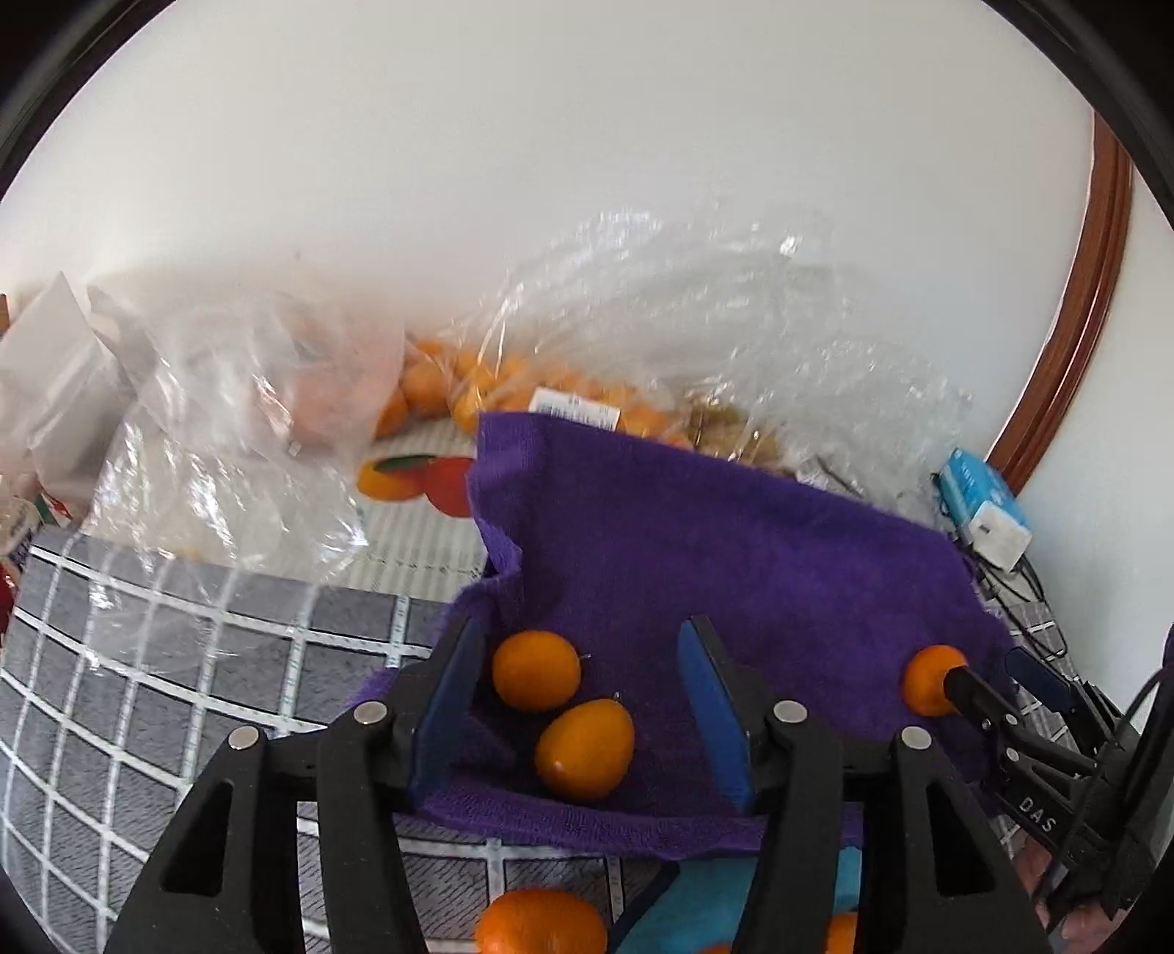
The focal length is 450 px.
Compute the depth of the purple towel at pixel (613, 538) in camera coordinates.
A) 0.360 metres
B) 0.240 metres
B
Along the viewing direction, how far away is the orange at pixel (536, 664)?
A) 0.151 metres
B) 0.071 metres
A
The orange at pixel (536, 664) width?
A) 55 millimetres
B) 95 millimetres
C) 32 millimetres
C
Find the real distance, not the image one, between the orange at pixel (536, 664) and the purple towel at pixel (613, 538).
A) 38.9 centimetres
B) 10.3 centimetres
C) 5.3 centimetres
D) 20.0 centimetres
B
